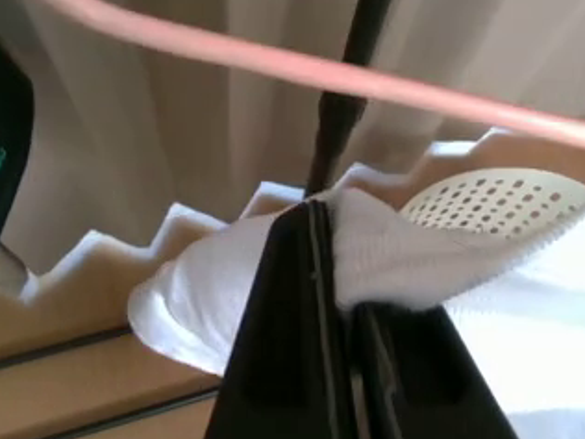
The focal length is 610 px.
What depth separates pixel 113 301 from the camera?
3.859ft

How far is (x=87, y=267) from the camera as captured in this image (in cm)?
119.4

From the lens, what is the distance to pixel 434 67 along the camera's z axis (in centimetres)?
89.9

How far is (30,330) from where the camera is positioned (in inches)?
44.79

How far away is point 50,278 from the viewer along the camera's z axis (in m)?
1.179

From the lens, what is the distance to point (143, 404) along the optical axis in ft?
3.579

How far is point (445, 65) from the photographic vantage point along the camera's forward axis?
903 millimetres

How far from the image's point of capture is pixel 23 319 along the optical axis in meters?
1.144

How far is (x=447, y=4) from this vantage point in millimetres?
771
